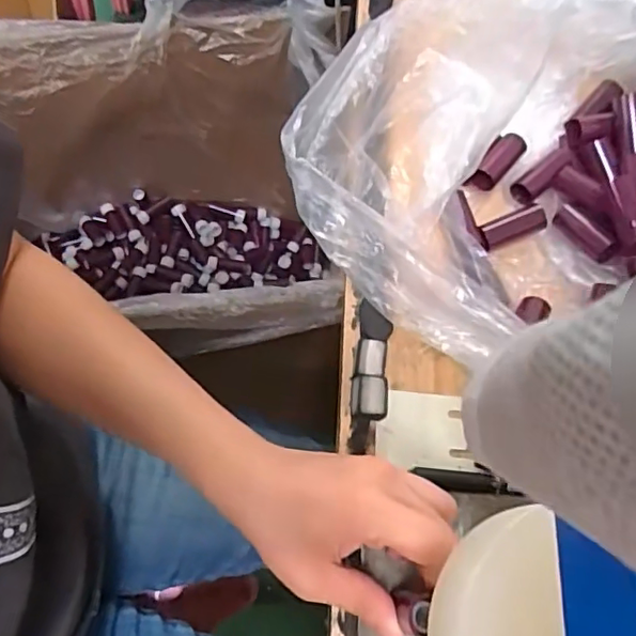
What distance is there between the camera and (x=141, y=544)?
0.483m

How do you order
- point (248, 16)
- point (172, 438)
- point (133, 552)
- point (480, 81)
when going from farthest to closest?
point (248, 16)
point (133, 552)
point (480, 81)
point (172, 438)

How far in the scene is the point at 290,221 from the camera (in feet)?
3.506

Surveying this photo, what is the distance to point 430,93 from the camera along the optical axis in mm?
381

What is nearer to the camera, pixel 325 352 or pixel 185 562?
pixel 185 562

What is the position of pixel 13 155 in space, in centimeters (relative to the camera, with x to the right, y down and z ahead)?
(-19.1, -10.2, 35.9)

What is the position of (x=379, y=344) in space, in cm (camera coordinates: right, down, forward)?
(4.0, 1.7, 39.5)

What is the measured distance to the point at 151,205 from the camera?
0.963 m

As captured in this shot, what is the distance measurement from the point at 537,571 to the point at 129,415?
22.1cm

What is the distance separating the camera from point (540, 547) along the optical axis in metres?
0.198

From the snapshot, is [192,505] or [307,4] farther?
[307,4]

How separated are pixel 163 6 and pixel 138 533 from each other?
537mm

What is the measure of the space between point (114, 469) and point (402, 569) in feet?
0.867

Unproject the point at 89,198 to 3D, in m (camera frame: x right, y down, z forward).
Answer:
(-0.366, -0.192, 0.928)

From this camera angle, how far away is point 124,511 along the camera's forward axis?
0.482 m

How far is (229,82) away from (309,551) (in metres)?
0.606

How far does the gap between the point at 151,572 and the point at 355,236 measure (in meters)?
0.333

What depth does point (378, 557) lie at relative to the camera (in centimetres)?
32.6

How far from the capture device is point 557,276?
43.6 cm

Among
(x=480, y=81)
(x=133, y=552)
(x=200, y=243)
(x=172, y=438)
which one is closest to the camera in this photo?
(x=172, y=438)

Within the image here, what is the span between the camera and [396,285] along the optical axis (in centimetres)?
36.4

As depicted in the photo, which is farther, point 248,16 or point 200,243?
point 200,243

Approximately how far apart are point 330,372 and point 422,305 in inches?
12.64
